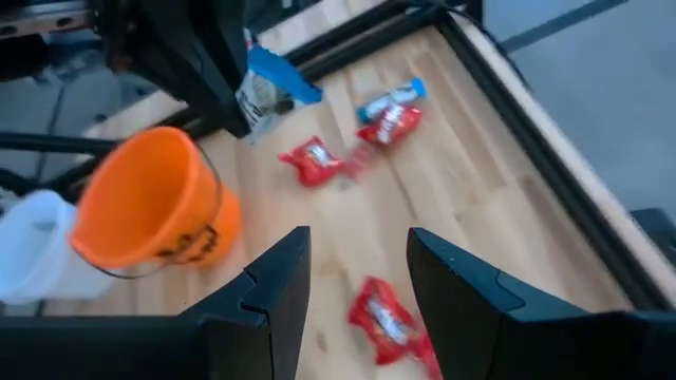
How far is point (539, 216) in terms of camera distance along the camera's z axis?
33.8 cm

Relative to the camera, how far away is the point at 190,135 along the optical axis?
58.2 centimetres

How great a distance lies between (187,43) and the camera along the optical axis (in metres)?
0.161

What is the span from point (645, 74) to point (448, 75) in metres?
1.225

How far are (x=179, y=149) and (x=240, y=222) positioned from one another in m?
0.120

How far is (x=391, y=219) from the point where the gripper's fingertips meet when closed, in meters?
0.291

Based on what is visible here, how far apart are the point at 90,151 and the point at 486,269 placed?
2.081ft

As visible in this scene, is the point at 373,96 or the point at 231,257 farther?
the point at 373,96

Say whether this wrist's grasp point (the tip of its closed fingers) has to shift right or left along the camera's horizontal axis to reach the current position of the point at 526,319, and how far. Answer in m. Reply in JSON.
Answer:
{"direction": "right", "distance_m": 0.021}

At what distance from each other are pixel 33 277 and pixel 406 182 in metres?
0.462

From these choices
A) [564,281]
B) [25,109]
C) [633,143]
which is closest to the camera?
[564,281]

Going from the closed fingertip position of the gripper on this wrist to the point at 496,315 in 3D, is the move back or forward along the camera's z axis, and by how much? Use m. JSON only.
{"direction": "back", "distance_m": 0.047}

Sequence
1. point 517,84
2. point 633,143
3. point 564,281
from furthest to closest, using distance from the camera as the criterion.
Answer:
point 633,143 → point 517,84 → point 564,281

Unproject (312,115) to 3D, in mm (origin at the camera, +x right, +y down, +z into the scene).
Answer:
(-35, -107, 513)

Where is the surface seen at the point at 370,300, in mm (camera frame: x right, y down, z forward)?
(34, 111, 340)

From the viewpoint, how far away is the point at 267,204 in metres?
0.470

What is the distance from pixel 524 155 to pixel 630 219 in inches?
4.28

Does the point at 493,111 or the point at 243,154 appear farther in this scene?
the point at 243,154

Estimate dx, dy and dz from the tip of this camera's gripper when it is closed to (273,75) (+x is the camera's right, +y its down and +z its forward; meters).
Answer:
(-0.044, -0.077, 0.072)

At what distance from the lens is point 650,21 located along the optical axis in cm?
127.9

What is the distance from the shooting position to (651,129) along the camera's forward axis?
1.114 metres

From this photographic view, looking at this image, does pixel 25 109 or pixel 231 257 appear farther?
pixel 25 109

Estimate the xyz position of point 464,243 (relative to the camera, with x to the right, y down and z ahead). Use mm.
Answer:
(132, 58, 354)

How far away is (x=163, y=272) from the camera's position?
484 millimetres

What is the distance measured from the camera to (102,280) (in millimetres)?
497

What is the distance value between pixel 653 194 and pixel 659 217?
23.40 inches

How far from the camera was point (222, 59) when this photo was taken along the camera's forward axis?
0.177 m
